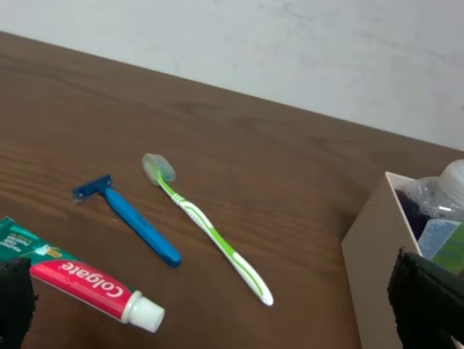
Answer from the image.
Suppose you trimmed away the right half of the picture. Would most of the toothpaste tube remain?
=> yes
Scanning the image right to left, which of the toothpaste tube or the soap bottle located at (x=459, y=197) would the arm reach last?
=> the toothpaste tube
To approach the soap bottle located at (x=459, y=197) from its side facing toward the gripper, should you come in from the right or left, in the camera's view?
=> left
